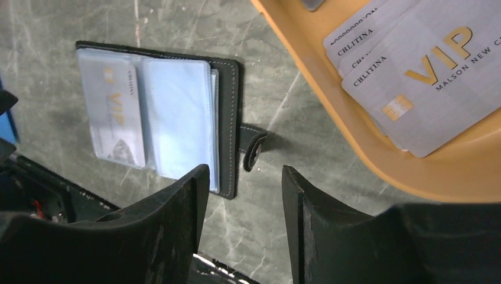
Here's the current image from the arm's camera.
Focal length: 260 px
Camera's-eye view: which sideways move, left or right, would carry the gripper clear of the white VIP card at (426, 73)? left
From the camera's view, which side of the gripper, right or left, is the same side the white VIP card at (426, 73) is on? right
